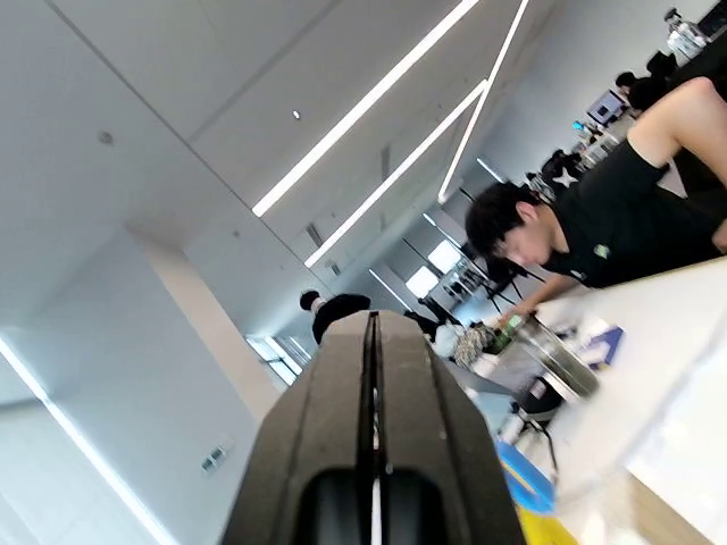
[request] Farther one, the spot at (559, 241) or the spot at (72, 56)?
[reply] the spot at (72, 56)
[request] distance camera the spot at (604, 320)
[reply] approximately 846 millimetres
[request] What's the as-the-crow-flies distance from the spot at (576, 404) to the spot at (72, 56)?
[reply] approximately 2156 millimetres
